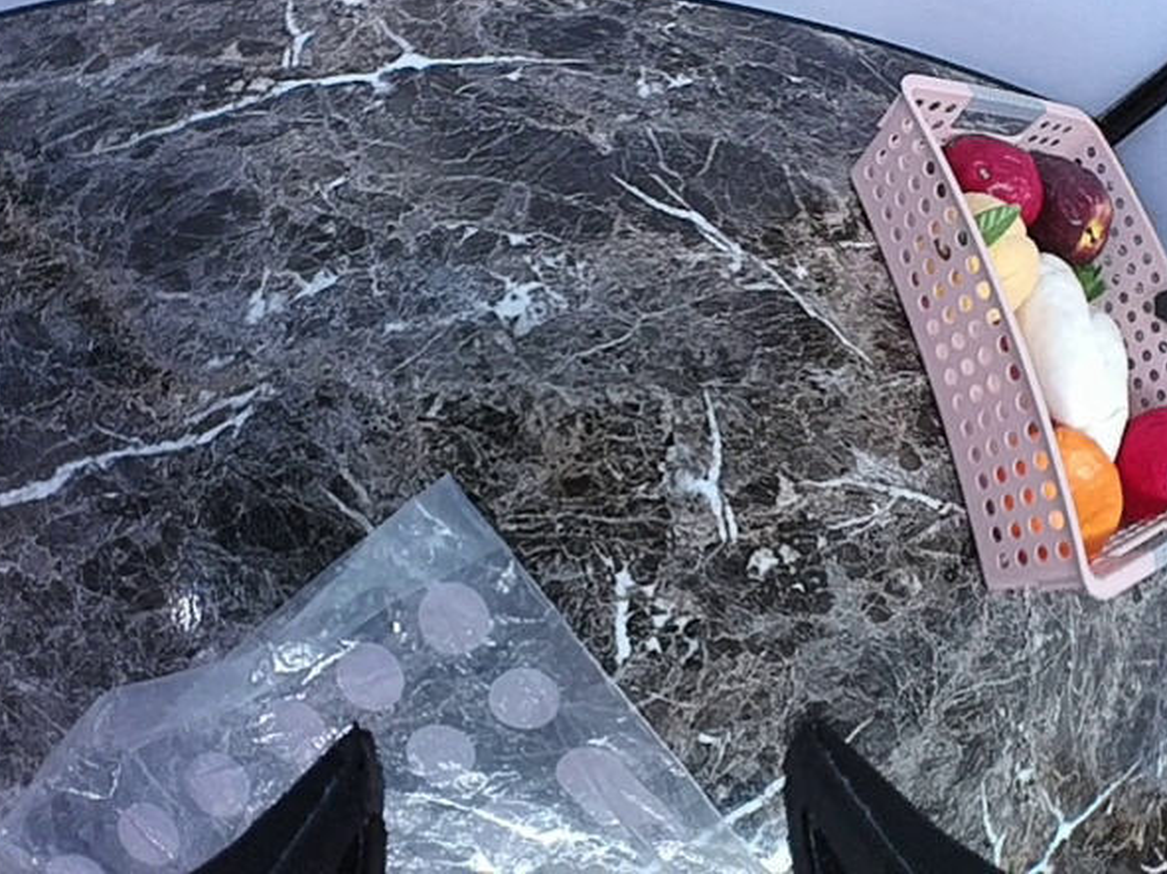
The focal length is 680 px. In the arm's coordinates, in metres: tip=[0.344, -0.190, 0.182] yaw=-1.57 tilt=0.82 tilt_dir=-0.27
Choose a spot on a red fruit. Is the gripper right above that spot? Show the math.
Red fruit: at (990, 164)
Going straight down, the gripper lands at: (468, 695)
Error right in the image ≈ 0.290 m
Error up in the image ≈ 0.273 m
Image right, in the arm's axes = (cos(yaw), sin(yaw)) = (cos(-1.57), sin(-1.57)) = (0.001, -1.000)
Image up, in the arm's axes = (-sin(yaw), cos(yaw)) = (1.000, 0.001)
Move = error right × image right + error up × image up = 0.290 × (0.001, -1.000) + 0.273 × (1.000, 0.001) = (0.273, -0.290) m
New position = tip + move = (0.344, -0.190) + (0.273, -0.290) = (0.617, -0.480) m
Length of the move = √(0.273² + (-0.290)²) = 0.398 m
Lined up (within 0.02 m)? 0.398 ≥ 0.02, so no
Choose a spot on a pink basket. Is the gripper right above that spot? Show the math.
Pink basket: at (980, 371)
Going straight down, the gripper lands at: (468, 695)
Error right in the image ≈ 0.251 m
Error up in the image ≈ 0.141 m
Image right, in the arm's axes = (cos(yaw), sin(yaw)) = (cos(-1.57), sin(-1.57)) = (0.001, -1.000)
Image up, in the arm's axes = (-sin(yaw), cos(yaw)) = (1.000, 0.001)
Move = error right × image right + error up × image up = 0.251 × (0.001, -1.000) + 0.141 × (1.000, 0.001) = (0.141, -0.251) m
New position = tip + move = (0.344, -0.190) + (0.141, -0.251) = (0.485, -0.441) m
Length of the move = √(0.141² + (-0.251)²) = 0.288 m
Lined up (within 0.02 m)? 0.288 ≥ 0.02, so no
